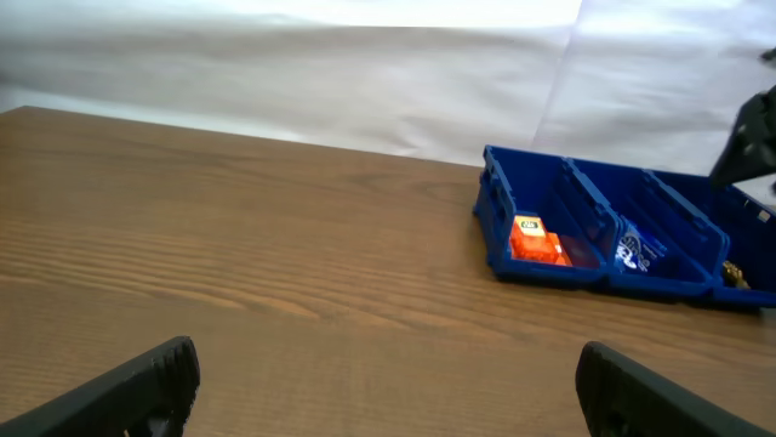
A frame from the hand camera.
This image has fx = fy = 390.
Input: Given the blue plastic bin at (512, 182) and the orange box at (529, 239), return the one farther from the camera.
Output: blue plastic bin
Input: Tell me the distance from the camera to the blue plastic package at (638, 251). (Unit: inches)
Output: 16
